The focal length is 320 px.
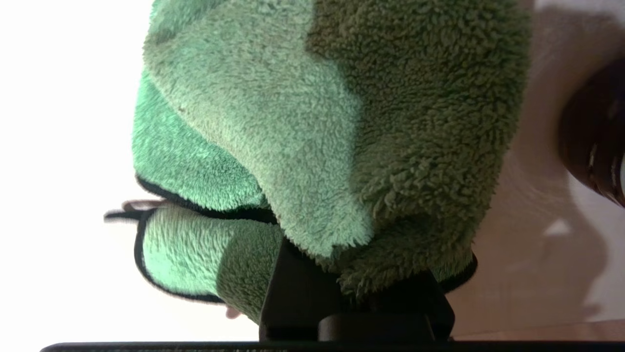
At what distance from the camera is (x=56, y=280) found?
0.201 m

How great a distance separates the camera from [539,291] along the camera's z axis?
19.3 cm

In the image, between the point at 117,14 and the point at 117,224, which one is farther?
the point at 117,224

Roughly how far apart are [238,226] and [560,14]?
0.523 ft

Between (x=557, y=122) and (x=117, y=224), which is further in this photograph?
(x=117, y=224)

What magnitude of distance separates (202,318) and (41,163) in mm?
132

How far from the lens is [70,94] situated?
152 mm

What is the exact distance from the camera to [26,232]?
0.186 m

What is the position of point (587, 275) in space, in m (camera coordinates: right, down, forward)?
(0.164, 0.058, 0.186)

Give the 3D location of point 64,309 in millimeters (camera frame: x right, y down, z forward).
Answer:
(-168, 88, 211)

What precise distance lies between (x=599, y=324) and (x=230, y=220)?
241 millimetres

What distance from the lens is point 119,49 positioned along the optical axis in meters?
0.143

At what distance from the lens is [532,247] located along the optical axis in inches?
7.04

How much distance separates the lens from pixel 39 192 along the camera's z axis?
6.88 inches

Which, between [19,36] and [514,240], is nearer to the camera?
[19,36]

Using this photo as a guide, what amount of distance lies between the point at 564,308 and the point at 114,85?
0.948ft

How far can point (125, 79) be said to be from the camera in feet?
0.487
